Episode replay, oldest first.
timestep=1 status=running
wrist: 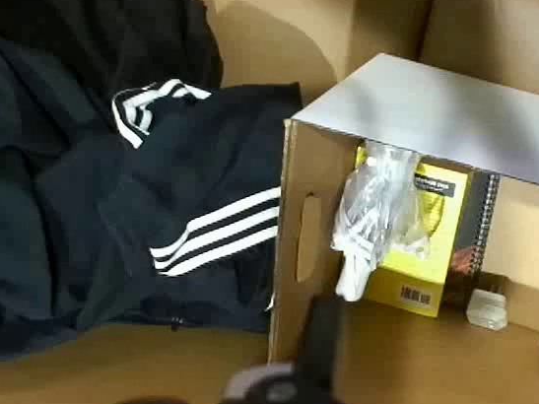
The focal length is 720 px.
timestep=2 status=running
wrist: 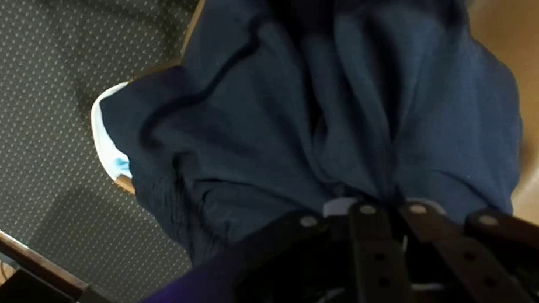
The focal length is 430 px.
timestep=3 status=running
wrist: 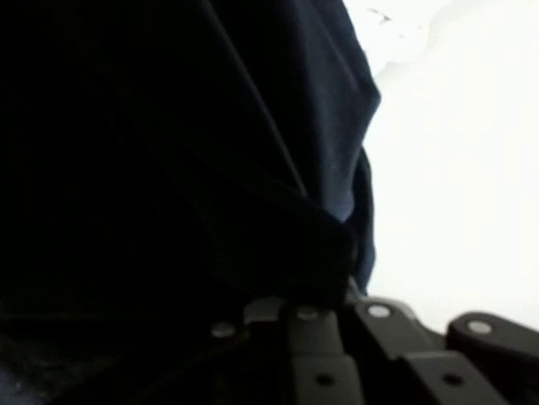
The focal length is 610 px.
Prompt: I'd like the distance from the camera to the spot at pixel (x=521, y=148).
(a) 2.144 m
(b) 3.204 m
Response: a

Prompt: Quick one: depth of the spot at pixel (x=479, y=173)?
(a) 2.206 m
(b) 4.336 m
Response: a

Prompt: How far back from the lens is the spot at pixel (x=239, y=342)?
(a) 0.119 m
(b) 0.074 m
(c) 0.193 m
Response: a

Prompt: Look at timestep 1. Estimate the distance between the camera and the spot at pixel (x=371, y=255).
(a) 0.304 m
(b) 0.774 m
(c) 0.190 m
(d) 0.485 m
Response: b

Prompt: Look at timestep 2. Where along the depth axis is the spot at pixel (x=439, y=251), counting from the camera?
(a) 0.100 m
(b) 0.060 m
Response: a

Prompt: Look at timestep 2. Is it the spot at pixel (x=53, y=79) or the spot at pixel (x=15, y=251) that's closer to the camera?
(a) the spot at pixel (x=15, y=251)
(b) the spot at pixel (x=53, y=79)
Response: b

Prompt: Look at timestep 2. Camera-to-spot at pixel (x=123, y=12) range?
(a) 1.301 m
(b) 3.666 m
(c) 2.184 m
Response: a

